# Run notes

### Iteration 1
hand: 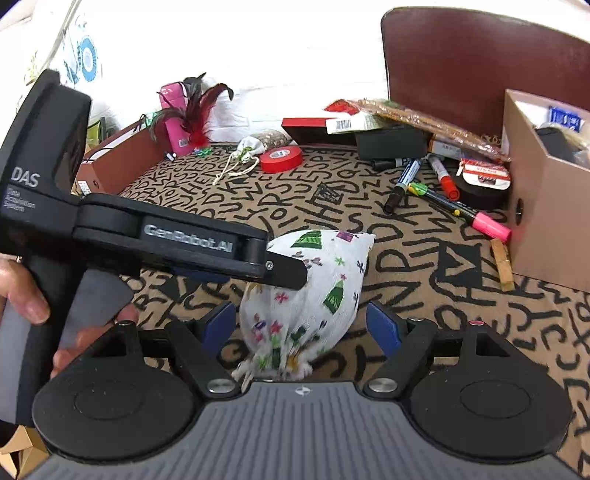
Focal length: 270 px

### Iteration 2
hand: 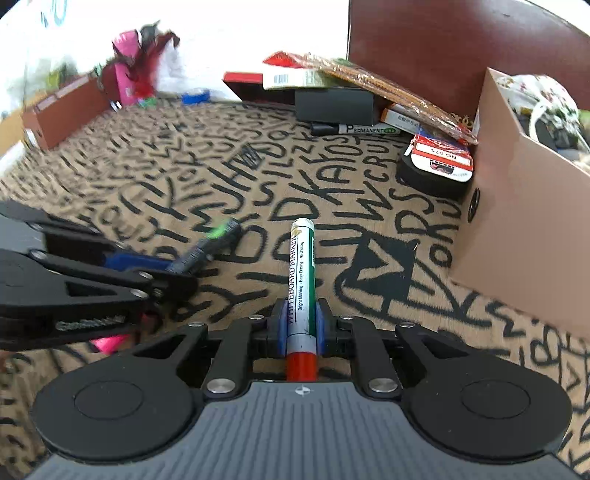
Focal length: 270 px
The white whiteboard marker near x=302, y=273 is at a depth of 15 centimetres.
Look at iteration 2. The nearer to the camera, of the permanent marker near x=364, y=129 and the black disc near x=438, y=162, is the black disc.
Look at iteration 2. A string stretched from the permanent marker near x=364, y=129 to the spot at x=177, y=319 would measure 30 centimetres.
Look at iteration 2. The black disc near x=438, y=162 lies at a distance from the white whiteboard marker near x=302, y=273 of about 16 centimetres.
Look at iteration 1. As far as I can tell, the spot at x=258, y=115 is 57 centimetres from the camera.
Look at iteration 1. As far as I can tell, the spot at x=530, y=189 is 17 centimetres from the camera.
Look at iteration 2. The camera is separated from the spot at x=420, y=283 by 18 centimetres.
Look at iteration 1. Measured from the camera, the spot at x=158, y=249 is 10 centimetres away.
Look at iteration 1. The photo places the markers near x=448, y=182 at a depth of 28 centimetres.
